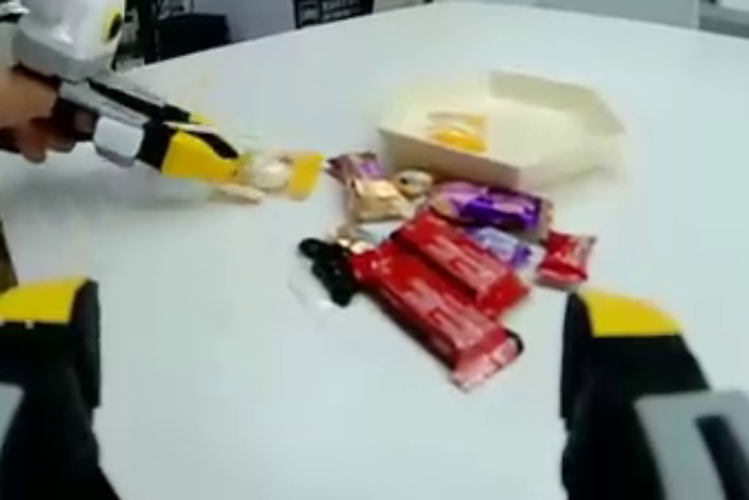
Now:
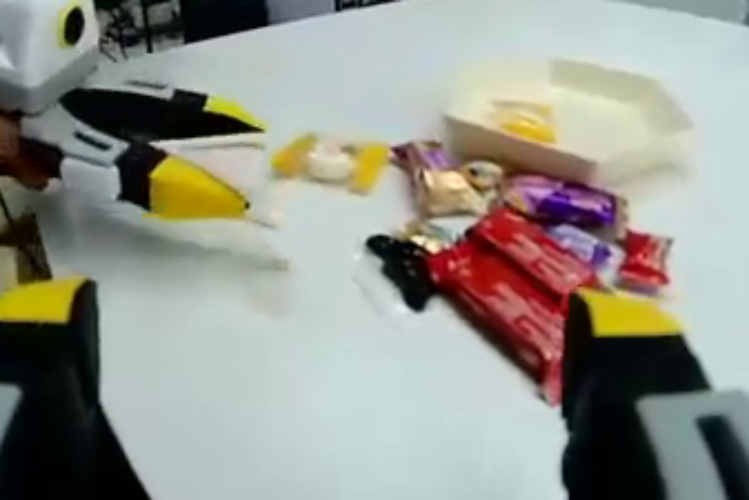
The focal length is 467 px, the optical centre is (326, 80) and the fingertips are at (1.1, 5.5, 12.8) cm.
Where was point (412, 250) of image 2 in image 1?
[339, 251]
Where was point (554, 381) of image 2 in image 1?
[467, 368]
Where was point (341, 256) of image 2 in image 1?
[275, 258]
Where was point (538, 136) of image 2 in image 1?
[469, 145]
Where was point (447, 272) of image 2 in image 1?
[370, 270]
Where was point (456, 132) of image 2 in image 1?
[390, 143]
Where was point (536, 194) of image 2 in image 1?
[461, 199]
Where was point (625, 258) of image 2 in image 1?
[545, 257]
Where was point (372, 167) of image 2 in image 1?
[308, 176]
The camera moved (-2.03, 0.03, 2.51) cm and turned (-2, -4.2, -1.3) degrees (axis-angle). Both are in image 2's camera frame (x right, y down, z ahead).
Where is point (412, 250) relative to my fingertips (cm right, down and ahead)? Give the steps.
Same point in image 1: (339, 251)
Lens distortion: too large to triangulate
Depth by eye ~ 22.0 cm
Right of the camera ~ 4.3 cm
Down from the camera ~ 8.5 cm
Offset = (right, down, depth) - fingertips = (4.3, 8.5, 22.0) - (1.1, 5.5, 12.8) = (3.2, 3.0, 9.2) cm
If I closed now, would that point be between the fingertips? no
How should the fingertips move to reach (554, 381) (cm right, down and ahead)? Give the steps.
Same point in image 1: (467, 368)
Lens distortion: too large to triangulate
Depth by eye ~ 13.6 cm
Right of the camera ~ 8.7 cm
Down from the camera ~ 11.6 cm
Offset = (right, down, depth) - fingertips = (8.7, 11.6, 13.6) - (1.1, 5.5, 12.8) = (7.6, 6.1, 0.8) cm
If I closed now, would that point be between the fingertips? no
